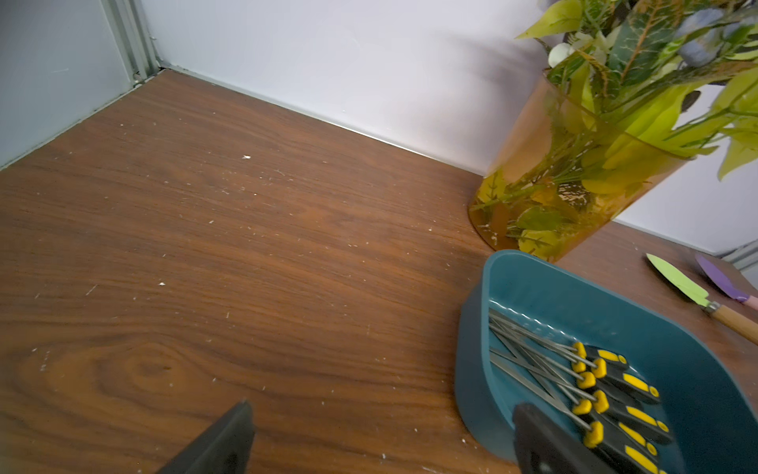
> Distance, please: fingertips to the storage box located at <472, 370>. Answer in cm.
approx. 11.3 centimeters
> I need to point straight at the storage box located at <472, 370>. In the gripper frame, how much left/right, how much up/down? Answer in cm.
right: 6.5 centimeters and down: 6.1 centimeters
